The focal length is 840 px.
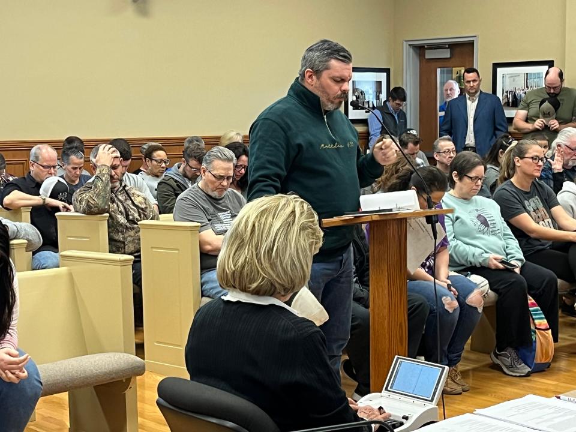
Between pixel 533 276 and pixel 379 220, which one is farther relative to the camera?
pixel 533 276

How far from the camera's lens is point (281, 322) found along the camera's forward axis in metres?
1.85

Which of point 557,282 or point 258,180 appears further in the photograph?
point 557,282

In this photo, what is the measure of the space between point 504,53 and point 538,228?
5635 millimetres

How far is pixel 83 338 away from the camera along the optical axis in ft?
12.4

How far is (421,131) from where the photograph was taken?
1134 cm

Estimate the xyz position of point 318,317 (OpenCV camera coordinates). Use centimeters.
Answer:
(10, 32, 260)

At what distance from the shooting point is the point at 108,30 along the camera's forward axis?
28.0ft

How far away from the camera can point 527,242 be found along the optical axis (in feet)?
16.9

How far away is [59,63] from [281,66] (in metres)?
2.89

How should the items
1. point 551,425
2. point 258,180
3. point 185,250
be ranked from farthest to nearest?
point 185,250, point 258,180, point 551,425

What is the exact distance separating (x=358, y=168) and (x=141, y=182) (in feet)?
12.2

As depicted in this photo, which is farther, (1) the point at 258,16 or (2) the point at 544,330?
(1) the point at 258,16

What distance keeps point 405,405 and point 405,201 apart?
71 centimetres

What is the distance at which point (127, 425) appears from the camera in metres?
3.45

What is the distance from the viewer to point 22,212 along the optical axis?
17.6ft

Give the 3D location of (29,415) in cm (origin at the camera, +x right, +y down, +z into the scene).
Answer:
(-88, 68, 285)

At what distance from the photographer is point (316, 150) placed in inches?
118

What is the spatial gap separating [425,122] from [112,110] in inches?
179

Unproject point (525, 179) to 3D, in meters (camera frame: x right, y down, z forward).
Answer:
(1.44, -0.22, 5.05)

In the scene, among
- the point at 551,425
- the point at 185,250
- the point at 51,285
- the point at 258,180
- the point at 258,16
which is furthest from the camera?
the point at 258,16

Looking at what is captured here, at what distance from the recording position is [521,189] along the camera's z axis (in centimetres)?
509

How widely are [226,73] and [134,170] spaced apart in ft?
5.43
